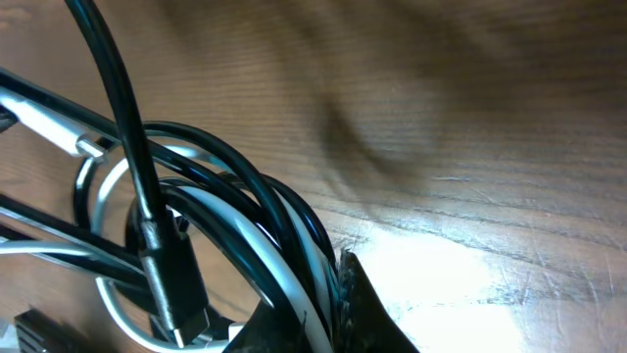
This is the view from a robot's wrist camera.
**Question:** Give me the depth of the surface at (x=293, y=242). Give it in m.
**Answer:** 0.087 m

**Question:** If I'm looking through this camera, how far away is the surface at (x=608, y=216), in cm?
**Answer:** 12.3 cm

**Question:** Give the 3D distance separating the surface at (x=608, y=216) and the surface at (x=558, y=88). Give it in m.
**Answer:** 0.053 m

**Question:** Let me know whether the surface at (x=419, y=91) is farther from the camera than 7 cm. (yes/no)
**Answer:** yes

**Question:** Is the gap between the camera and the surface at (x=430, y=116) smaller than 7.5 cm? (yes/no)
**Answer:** no

